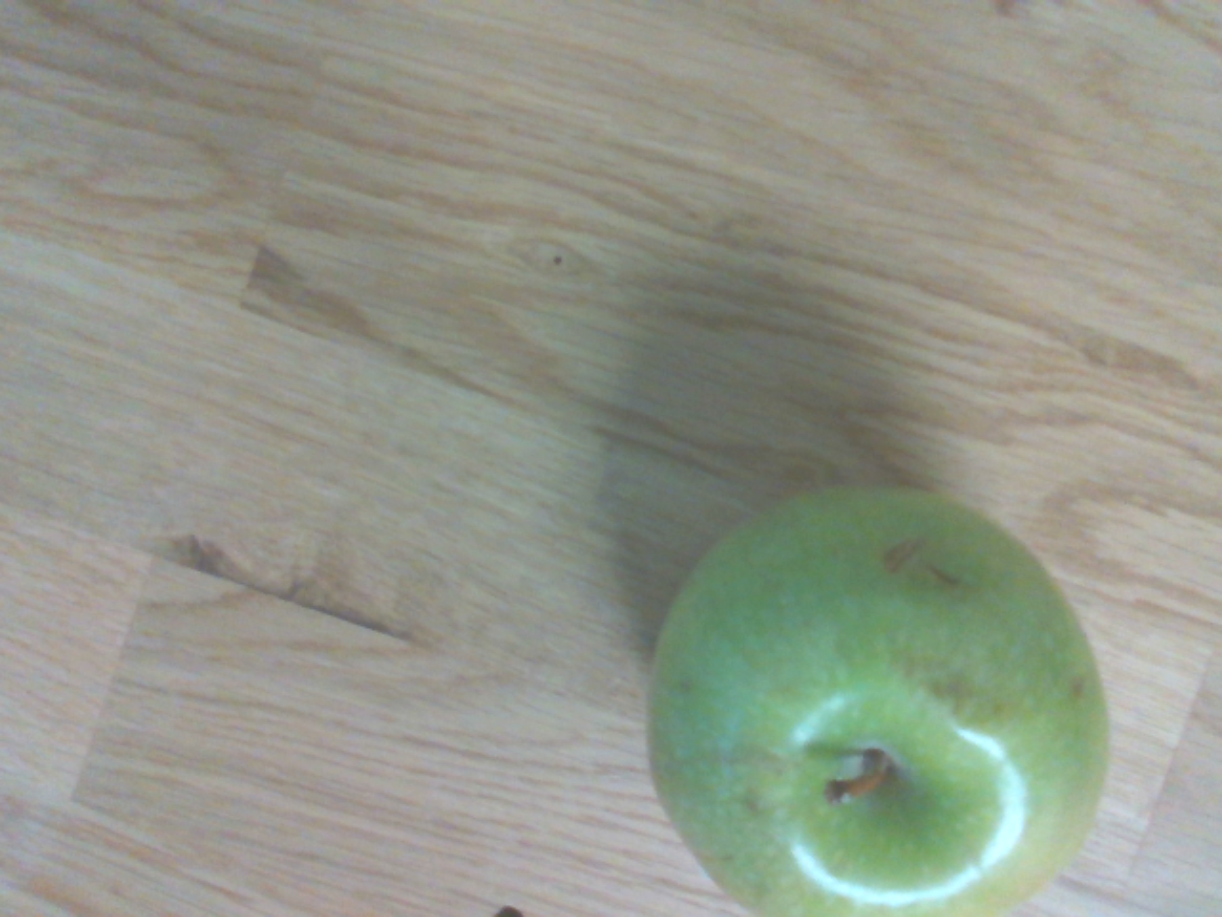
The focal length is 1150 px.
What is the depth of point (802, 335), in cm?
22.0
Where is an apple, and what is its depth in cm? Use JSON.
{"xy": [881, 711], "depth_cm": 16.6}
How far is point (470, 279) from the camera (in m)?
0.22
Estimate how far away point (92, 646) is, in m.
0.23
